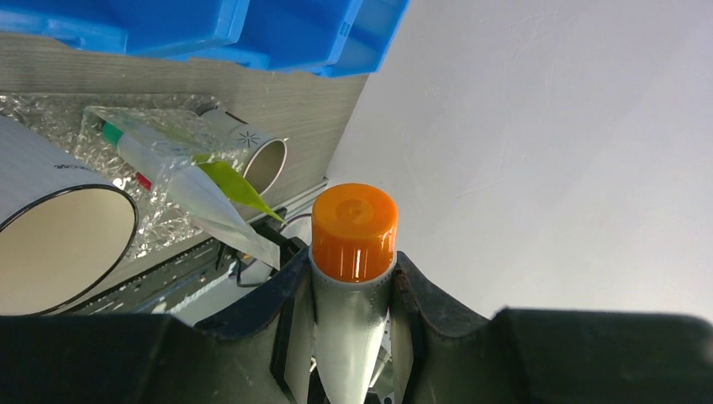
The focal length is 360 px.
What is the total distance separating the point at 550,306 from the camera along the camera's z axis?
2.768 ft

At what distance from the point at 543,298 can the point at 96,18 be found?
0.925 metres

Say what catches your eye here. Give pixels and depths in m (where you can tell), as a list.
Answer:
- orange cap [354, 228]: 0.105 m
- clear tray [42, 114]

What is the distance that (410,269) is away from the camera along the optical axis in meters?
0.108

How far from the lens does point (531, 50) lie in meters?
0.703

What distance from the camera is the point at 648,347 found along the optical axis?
1.24 inches

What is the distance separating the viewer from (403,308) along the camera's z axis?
8.5 cm

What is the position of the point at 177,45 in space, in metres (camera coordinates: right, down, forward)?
(-0.103, -0.092, 0.207)

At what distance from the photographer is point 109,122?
0.269 m

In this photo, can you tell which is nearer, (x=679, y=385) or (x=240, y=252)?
(x=679, y=385)

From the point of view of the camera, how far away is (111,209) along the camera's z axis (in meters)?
0.217

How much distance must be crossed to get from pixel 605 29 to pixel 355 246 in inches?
31.00

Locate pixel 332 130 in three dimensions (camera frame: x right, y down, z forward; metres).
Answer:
(-0.052, -0.161, 0.788)

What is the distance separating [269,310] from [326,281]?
4.0 cm

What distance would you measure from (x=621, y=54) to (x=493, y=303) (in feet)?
1.922

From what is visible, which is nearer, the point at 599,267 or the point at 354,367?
the point at 354,367

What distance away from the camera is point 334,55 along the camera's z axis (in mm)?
337

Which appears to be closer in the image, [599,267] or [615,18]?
[615,18]
